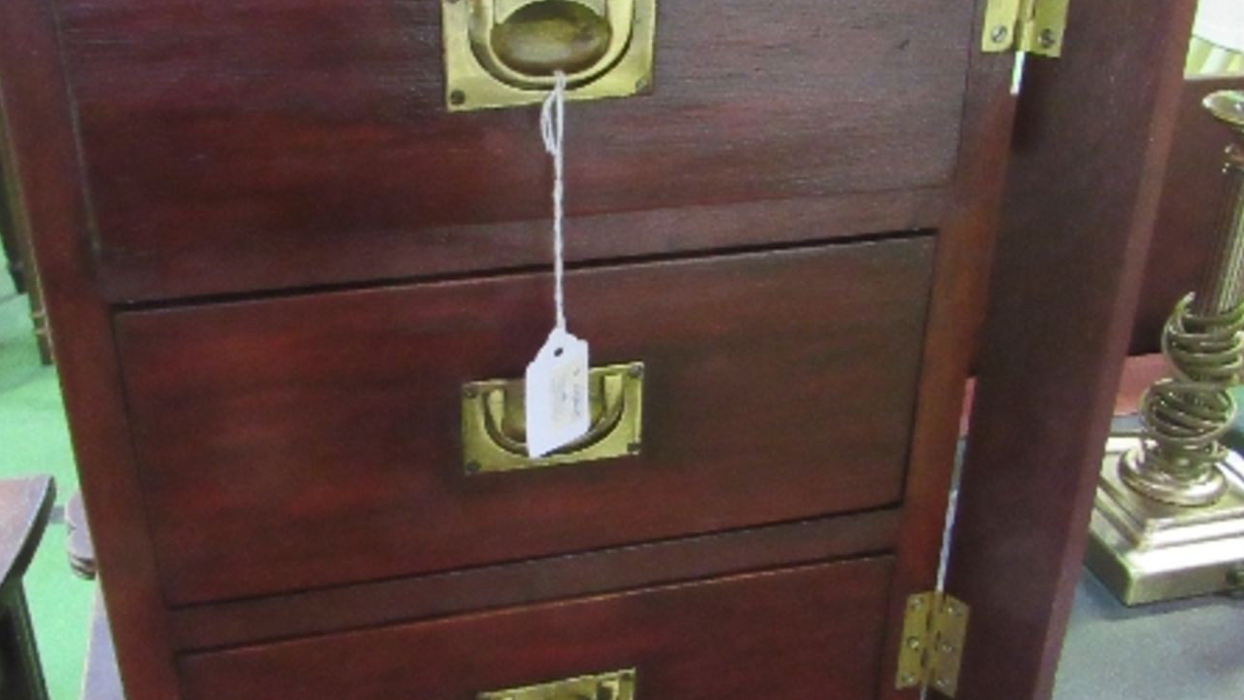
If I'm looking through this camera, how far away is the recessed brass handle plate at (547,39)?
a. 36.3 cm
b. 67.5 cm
b.
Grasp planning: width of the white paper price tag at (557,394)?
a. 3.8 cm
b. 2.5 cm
b.
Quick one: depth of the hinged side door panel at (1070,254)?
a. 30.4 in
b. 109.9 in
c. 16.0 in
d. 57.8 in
a.
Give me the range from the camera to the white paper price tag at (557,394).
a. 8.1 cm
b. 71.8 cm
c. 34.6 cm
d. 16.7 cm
b.
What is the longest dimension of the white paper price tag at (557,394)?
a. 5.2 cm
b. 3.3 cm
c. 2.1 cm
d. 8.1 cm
a.
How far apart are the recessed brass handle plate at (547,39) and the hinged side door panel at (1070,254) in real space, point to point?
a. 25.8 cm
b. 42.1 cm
a.
